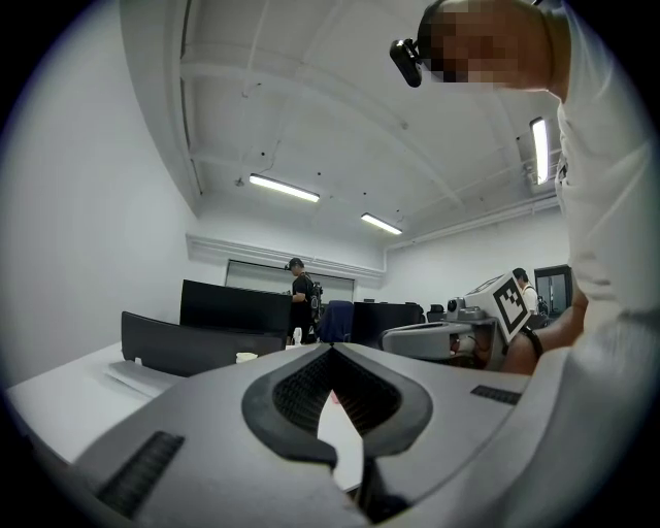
Operator: How far is the point at (256, 338) from me, looking through this camera?
Robot: I'd say 0.66 m.
Operator: How far is the point at (456, 186) from me, looking through this camera?
Robot: I'd say 2.42 m.
Operator: How far is the point at (407, 158) from me, looking through this camera?
Robot: I'd say 2.04 m.
Operator: How far is the point at (407, 202) from me, looking through this camera?
Robot: I'd say 3.28 m.
Operator: How far is the point at (320, 153) from me, looking through this camera?
Robot: I'd say 2.29 m.
Operator: How far is the point at (287, 376) from me, looking through this camera?
Robot: I'd say 0.06 m.
Operator: How far back from the lens is the point at (287, 210)?
Robot: 3.84 m, roughly.
Operator: Measure how far the point at (287, 376) and the point at (287, 210) are from each other.
Robot: 4.18 m
